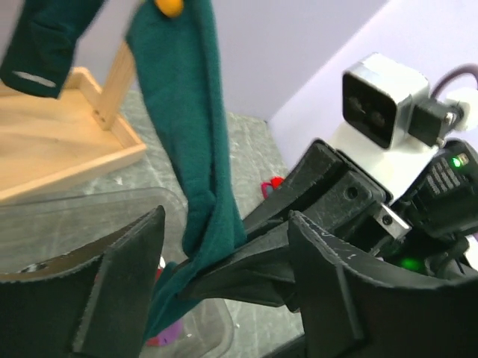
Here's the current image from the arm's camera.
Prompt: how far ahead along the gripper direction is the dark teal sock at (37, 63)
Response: around 11.5 in

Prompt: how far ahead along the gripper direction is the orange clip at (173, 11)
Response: around 3.1 in

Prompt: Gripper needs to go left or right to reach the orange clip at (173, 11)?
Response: left

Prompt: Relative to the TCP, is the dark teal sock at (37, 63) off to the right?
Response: no

